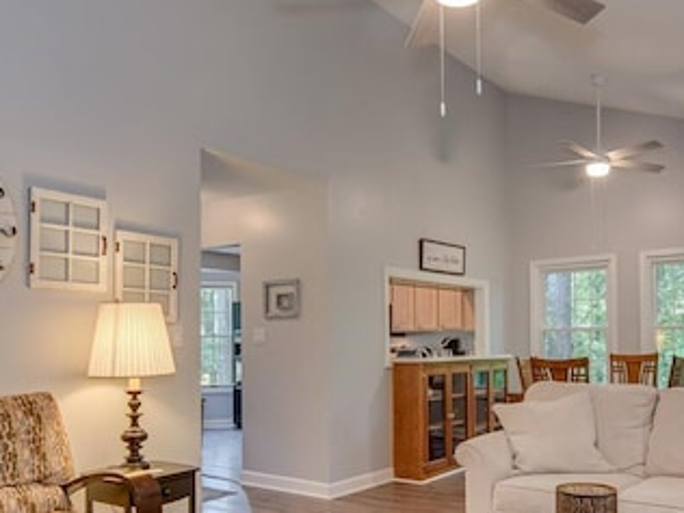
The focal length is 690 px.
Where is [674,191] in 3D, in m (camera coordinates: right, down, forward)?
(3.22, -0.62, 6.50)

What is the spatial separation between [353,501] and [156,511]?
2.25 meters

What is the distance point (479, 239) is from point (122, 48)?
4.07 metres

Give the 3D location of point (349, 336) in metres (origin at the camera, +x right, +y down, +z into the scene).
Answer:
(0.07, 0.63, 5.35)

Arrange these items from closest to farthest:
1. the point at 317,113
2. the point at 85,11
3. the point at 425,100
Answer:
the point at 85,11 < the point at 317,113 < the point at 425,100

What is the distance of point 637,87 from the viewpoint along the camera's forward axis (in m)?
5.84

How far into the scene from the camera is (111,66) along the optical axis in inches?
156

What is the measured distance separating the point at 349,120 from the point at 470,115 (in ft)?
6.34

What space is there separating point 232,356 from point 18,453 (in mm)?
6749

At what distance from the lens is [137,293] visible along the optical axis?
4.01m

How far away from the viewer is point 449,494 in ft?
16.5

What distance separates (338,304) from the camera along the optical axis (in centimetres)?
528

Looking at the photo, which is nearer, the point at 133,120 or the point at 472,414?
the point at 133,120

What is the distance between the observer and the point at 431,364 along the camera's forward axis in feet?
18.5

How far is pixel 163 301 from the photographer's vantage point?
415cm

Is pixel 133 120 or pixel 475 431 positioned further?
pixel 475 431

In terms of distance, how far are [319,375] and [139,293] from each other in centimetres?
168

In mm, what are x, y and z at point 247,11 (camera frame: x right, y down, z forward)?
(-606, -1608, 4820)

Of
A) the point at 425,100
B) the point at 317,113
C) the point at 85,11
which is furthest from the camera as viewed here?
the point at 425,100

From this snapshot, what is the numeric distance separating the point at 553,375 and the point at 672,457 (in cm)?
213

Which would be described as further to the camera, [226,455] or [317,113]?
[226,455]

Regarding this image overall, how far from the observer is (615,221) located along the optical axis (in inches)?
268

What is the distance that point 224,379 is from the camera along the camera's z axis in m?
9.73
